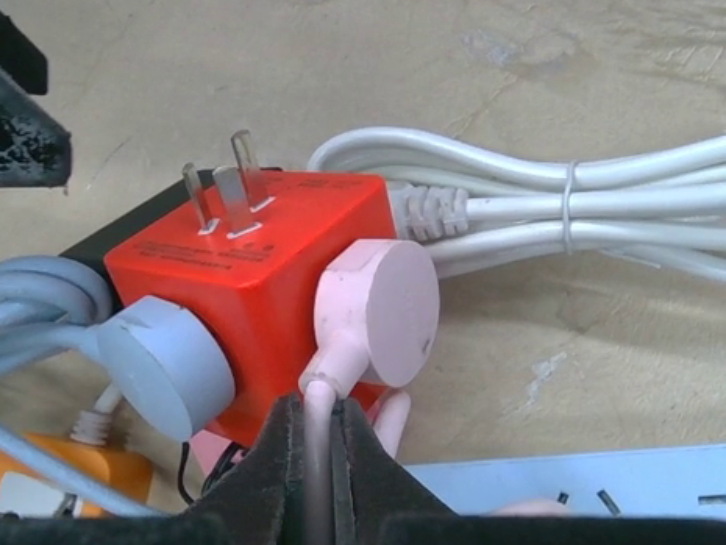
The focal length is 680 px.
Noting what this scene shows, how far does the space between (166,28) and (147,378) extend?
0.209m

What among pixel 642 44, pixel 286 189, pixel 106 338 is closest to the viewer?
pixel 106 338

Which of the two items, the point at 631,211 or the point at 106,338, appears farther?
the point at 631,211

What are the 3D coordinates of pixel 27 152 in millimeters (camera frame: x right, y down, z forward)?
(-72, -26, 142)

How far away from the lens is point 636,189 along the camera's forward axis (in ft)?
0.635

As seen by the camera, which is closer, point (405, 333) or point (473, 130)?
point (405, 333)

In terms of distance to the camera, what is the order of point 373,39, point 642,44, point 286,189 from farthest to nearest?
point 373,39 → point 642,44 → point 286,189

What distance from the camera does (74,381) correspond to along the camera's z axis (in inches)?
10.54

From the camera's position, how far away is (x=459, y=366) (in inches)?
9.56

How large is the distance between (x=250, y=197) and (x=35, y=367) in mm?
151

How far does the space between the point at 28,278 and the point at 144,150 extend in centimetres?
11.9

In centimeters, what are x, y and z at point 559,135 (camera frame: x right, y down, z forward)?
(7.4, -5.2, 26.3)

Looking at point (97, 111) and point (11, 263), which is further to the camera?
point (97, 111)

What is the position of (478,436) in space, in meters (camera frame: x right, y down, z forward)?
(0.040, 0.057, 0.235)

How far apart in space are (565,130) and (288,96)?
0.114 m

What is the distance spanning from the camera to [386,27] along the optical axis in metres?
0.292

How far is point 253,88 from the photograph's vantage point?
0.966ft

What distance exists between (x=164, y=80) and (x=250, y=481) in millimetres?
250

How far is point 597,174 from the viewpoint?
19.8 cm

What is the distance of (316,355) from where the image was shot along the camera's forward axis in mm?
154

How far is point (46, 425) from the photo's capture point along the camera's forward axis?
0.868 feet

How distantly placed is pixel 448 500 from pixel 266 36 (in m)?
0.210

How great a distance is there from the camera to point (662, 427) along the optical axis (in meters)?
0.226
